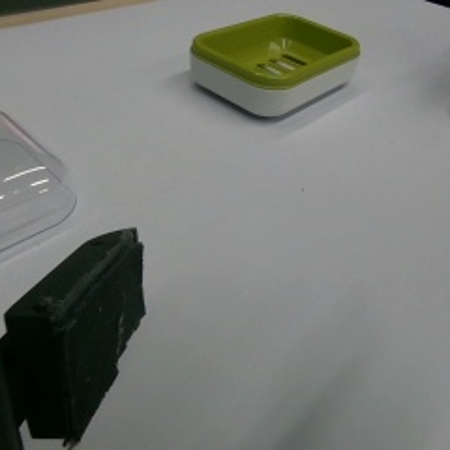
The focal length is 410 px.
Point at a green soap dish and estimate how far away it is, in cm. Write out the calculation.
Position in the image: (272, 60)
Endpoints: (201, 84), (357, 43)
Apparent span = sqrt((357 - 201)**2 + (84 - 43)**2) = 161 px
Actual span ~ 13.8 cm
Depth = focal length * actual span / apparent span = 410 * 13.8 / 161 = 35.1 cm
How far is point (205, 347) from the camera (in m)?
0.18
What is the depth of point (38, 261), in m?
0.20
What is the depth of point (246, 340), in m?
0.18
